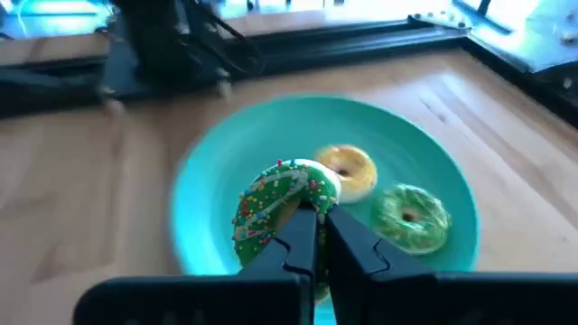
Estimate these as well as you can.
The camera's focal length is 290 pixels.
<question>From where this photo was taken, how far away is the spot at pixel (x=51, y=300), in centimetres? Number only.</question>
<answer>17.3</answer>
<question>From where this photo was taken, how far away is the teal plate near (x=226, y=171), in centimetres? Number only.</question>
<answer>22.5</answer>
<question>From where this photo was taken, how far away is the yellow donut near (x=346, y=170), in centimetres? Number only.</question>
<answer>21.3</answer>
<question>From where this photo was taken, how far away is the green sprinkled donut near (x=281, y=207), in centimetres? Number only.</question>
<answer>10.3</answer>
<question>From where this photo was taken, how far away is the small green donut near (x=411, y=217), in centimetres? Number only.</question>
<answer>19.4</answer>
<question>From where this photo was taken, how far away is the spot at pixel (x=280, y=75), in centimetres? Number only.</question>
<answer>33.8</answer>
